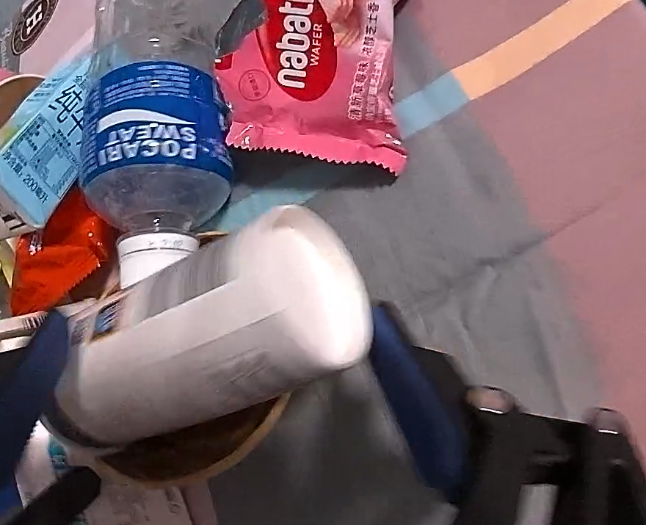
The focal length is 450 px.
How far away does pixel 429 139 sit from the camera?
0.163 m

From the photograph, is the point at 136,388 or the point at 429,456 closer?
the point at 429,456

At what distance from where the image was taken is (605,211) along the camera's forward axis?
134 mm

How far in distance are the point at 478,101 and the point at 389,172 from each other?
4.4 cm

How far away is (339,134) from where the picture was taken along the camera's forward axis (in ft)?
0.532

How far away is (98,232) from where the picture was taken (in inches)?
7.23

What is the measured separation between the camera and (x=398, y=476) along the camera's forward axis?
14.9 centimetres

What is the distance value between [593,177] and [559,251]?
29mm

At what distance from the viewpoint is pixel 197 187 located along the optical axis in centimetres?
16.1

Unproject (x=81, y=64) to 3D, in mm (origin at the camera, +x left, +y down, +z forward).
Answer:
(123, -102, 195)

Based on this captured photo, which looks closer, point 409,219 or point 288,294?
point 288,294

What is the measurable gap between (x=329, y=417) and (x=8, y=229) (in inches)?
6.32

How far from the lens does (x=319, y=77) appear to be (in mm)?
159

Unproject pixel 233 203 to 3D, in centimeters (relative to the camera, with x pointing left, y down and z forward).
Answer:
(3.9, -2.6, 19.5)

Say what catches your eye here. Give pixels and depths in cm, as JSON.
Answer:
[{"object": "shallow woven dish", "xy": [202, 462], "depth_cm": 13.2}, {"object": "white paper cup", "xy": [217, 344], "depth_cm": 10.0}, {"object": "bench", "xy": [555, 308], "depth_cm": 13.7}]

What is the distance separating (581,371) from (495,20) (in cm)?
13.4

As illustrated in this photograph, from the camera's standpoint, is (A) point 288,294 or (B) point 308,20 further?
(B) point 308,20

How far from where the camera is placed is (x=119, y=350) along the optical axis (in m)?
0.111
